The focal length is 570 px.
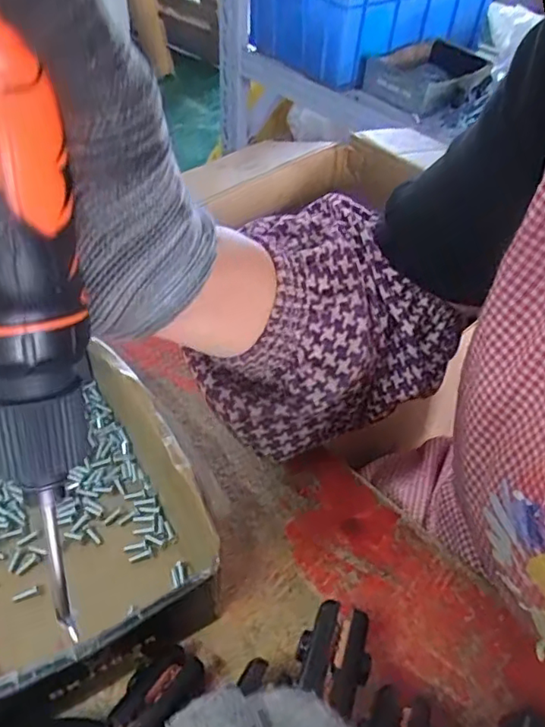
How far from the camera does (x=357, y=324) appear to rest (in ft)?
0.915

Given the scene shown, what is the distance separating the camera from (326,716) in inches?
7.04

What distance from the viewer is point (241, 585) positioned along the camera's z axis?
322 mm

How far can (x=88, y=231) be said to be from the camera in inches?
6.78

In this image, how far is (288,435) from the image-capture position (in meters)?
0.314

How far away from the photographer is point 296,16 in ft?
3.992

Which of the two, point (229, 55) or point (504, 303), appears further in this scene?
point (229, 55)

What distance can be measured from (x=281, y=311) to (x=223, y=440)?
0.152 metres

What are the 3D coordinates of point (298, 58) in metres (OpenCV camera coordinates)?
(0.059, -0.685, 1.275)

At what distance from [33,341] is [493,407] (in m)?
0.206

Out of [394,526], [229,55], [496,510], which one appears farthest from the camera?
[229,55]

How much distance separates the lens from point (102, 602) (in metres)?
0.324

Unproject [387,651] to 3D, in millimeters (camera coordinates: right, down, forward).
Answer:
(60, 151, 302)

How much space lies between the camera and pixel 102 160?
154 mm

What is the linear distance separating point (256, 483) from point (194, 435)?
5.6 centimetres

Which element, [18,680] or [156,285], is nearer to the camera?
[156,285]

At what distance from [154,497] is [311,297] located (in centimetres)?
16.2

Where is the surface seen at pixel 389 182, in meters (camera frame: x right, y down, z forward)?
(0.173, -0.269, 0.845)

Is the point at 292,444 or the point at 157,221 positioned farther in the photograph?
the point at 292,444

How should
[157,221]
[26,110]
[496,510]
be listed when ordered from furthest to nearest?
1. [496,510]
2. [157,221]
3. [26,110]

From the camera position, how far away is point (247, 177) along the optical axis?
2.523ft

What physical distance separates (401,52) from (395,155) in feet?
2.054

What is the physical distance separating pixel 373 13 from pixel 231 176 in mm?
682
